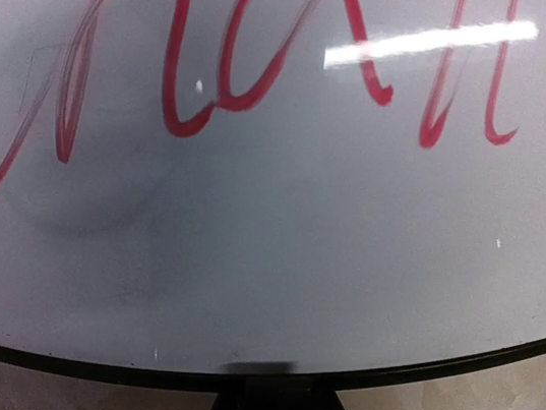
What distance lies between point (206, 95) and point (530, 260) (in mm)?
84

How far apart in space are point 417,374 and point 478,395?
0.043 meters

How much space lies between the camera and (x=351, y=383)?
3.00 inches

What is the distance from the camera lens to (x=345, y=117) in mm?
69

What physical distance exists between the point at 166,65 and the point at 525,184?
8.5cm

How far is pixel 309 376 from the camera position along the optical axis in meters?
0.075

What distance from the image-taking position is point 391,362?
2.95 inches

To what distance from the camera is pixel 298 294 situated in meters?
0.071

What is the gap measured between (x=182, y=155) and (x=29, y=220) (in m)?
0.042

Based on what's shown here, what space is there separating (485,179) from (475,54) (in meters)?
0.028

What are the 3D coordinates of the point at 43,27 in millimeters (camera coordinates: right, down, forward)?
(-54, -42, 65)

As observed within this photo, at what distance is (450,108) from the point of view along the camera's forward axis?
69 millimetres

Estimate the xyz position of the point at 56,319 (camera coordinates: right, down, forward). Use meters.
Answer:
(-0.052, 0.028, 0.072)

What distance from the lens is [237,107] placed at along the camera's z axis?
0.069 metres

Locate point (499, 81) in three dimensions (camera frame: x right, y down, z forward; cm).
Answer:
(5.2, -2.8, 6.8)

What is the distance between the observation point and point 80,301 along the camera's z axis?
7.2 centimetres

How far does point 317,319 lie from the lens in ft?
0.236
